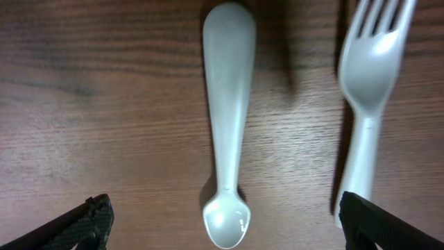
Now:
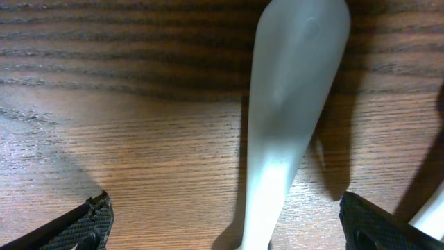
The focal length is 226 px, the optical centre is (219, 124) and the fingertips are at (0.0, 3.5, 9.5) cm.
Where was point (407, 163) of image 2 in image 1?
[330, 122]
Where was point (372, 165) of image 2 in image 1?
[305, 123]
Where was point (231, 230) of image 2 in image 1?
[211, 180]
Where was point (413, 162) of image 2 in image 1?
[334, 121]
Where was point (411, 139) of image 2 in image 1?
[326, 102]
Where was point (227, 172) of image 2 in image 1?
[201, 129]
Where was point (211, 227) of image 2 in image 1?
[196, 179]
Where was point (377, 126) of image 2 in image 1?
[300, 92]
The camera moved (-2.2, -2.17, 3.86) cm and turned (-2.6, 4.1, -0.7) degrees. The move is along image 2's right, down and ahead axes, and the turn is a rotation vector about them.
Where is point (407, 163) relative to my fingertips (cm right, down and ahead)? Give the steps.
Match in image 1: (330, 122)
Lens distortion: small
Without the rotation = (330, 122) rotated by (2.6, -4.1, 0.7) degrees = (311, 113)
Shift in x = 311 - 407 = -96 px
Pixels from centre = 311 - 219 = 92 px
Depth = (focal length × move right - pixels from centre × move ahead) / shift = (226 × (-2.2) - 92 × 3.86) / (-96) = (-497.2 - 355.12) / (-96) = -852.32 / (-96) = 8.9 cm
Right of the camera = (x - centre x) × depth / focal length = (407 - 219) × 8.9 / 226 = 7.4 cm
Down from the camera = (y - centre y) × depth / focal length = (163 - 124) × 8.9 / 226 = 1.5 cm
Offset = (right, down, depth) - fingertips = (7.4, 1.5, 8.9) - (0.0, 3.5, 9.5) = (7.4, -2.0, -0.6) cm
Between the fingers? no
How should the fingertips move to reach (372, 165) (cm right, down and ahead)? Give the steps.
Match in image 1: (305, 123)
Lens distortion: small
Without the rotation = (305, 123) rotated by (2.6, -4.1, 0.7) degrees = (287, 114)
Shift in x = 287 - 372 = -85 px
Pixels from centre = 287 - 219 = 68 px
Depth = (focal length × move right - pixels from centre × move ahead) / shift = (226 × (-2.2) - 68 × 3.86) / (-85) = (-497.2 - 262.48) / (-85) = -759.68 / (-85) = 8.9 cm
Right of the camera = (x - centre x) × depth / focal length = (372 - 219) × 8.9 / 226 = 6.0 cm
Down from the camera = (y - centre y) × depth / focal length = (165 - 124) × 8.9 / 226 = 1.6 cm
Offset = (right, down, depth) - fingertips = (6.0, 1.6, 8.9) - (0.0, 3.5, 9.5) = (6.0, -1.9, -0.6) cm
Between the fingers? no
